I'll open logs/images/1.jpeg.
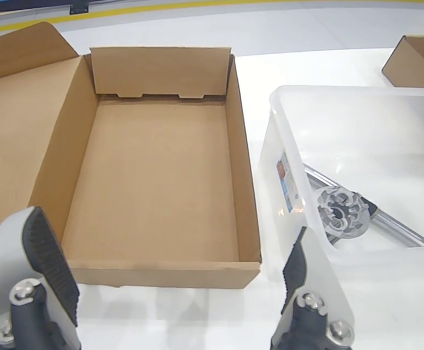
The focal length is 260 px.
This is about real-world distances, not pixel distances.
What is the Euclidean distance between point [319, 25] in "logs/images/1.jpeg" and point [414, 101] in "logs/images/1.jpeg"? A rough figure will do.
59 inches
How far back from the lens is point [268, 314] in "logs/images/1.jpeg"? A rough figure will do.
10 inches
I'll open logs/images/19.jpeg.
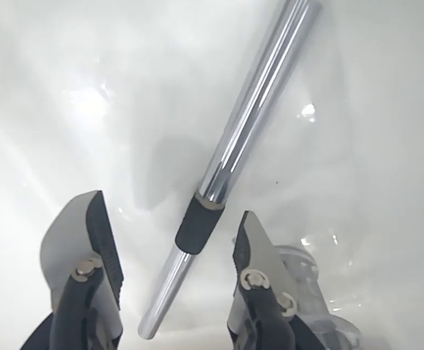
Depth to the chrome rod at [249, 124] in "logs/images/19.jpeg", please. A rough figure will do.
5 inches
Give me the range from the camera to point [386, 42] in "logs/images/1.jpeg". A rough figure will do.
63 inches
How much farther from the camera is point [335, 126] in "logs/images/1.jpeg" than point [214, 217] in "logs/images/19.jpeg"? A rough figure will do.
9 inches
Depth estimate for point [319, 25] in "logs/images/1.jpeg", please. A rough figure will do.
64 inches
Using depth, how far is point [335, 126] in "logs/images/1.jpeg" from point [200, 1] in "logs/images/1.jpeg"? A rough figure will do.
63 inches
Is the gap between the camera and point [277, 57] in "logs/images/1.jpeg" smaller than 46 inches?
yes
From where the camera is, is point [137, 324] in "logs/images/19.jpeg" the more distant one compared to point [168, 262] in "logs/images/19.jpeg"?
yes
